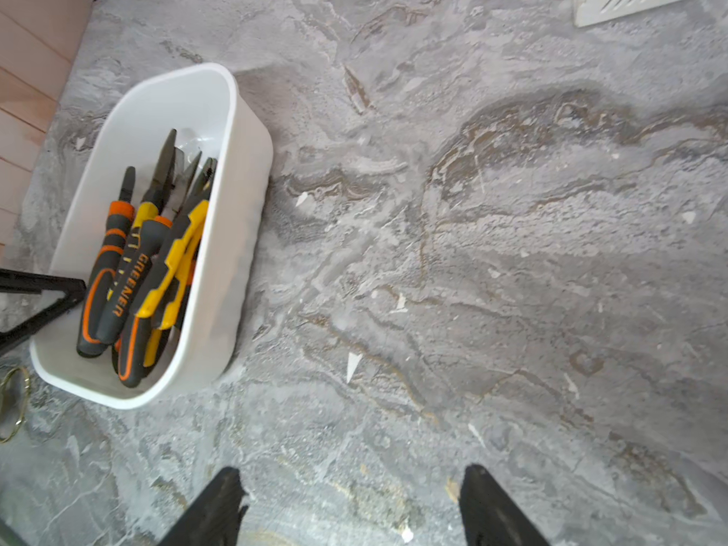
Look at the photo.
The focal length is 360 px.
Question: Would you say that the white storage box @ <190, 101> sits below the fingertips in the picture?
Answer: No.

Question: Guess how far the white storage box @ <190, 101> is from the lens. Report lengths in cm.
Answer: Roughly 31.6 centimeters from the viewpoint.

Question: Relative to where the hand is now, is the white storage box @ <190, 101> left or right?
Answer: Looks like left.

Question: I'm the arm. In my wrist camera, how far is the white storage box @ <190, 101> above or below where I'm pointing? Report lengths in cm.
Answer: Offset is 7.9 centimeters up.

